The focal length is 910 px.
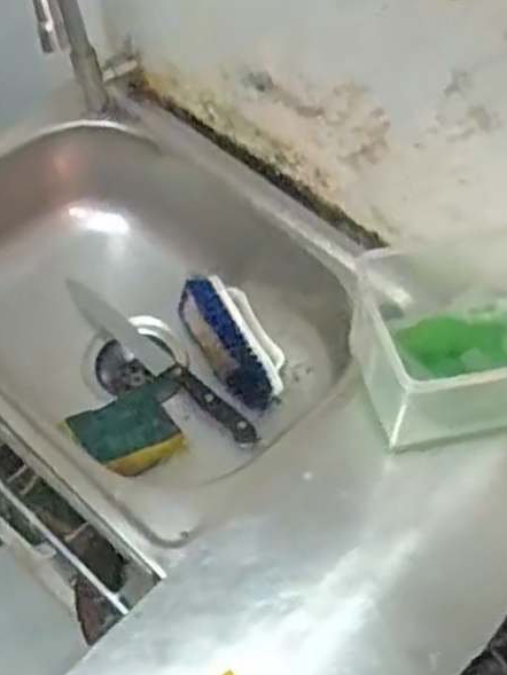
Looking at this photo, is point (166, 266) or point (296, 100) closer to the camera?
point (296, 100)

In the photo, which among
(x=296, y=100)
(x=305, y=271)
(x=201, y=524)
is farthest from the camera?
(x=305, y=271)

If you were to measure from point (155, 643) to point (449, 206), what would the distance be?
0.428 metres

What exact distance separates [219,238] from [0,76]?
63.1 centimetres

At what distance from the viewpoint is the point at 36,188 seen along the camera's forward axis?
39.29 inches

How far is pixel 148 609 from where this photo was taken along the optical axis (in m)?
0.621

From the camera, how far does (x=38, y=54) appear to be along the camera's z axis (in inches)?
55.21

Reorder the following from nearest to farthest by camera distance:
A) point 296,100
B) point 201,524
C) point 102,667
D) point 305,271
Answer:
1. point 102,667
2. point 201,524
3. point 296,100
4. point 305,271

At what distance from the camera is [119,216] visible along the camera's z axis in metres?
1.011

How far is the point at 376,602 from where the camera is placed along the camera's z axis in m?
0.629

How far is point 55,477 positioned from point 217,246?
1.199ft

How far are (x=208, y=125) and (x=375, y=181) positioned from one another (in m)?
0.210

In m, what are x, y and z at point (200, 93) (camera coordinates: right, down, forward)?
(-0.054, -0.248, 0.923)

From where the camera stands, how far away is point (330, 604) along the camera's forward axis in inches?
24.75

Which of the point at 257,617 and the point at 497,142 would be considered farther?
the point at 497,142

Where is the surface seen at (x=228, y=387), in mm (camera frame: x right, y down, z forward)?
(-25, 52, 923)

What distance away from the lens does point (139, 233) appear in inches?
39.92

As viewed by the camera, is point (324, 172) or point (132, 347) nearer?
point (324, 172)

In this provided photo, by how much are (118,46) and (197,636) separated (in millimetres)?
617

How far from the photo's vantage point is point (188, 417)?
2.959 ft

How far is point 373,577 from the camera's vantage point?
641 millimetres

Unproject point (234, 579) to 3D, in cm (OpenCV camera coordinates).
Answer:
(-1.3, 17.0, 63.5)

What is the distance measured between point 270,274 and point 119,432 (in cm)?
23.5
